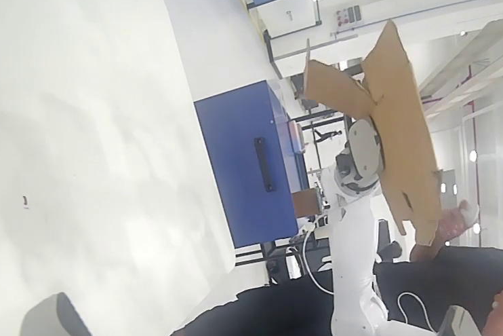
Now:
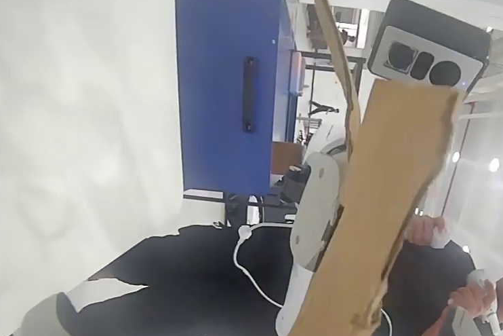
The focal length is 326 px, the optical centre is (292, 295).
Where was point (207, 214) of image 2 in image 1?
[254, 276]
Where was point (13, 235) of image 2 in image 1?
[146, 285]
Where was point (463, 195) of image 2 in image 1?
[494, 189]
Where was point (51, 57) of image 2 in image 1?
[143, 177]
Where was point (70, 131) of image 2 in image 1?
[161, 218]
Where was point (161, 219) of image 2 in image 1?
[224, 270]
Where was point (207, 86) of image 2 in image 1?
[232, 168]
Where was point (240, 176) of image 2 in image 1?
[274, 225]
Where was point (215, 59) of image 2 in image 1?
[233, 148]
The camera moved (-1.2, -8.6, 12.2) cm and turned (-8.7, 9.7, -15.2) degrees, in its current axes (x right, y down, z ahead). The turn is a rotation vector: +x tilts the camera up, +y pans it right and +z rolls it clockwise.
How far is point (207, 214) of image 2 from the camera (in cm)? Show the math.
In image 1: (254, 276)
Lens distortion: small
With the camera's turn undone = (254, 276) rotated by (8.7, -9.7, 15.2) degrees = (209, 207)
Parallax in y = 207 - 214 = -7 px, too small to triangulate
Depth ≈ 300.0 cm
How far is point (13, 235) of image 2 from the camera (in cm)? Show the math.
In image 1: (146, 285)
Lens distortion: too large to triangulate
Depth ≈ 26.8 cm
